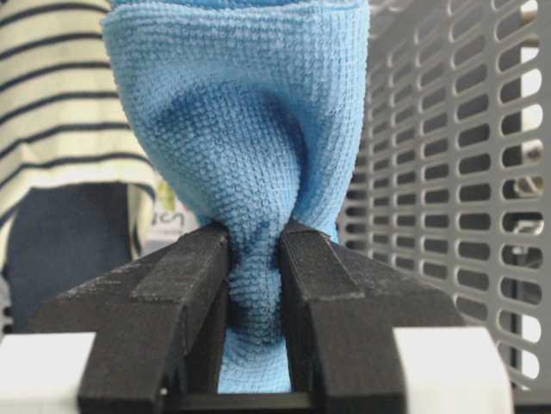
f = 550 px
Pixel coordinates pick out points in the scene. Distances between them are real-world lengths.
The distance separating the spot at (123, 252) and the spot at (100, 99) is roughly 4.4 in.
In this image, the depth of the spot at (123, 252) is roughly 15.4 in.
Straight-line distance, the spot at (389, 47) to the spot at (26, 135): 9.7 in.
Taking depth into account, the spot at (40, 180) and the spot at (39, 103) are 1.9 in apart.
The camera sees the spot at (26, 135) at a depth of 13.2 in.
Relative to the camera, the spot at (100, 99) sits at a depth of 13.4 in.
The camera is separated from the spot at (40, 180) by 13.5 in.
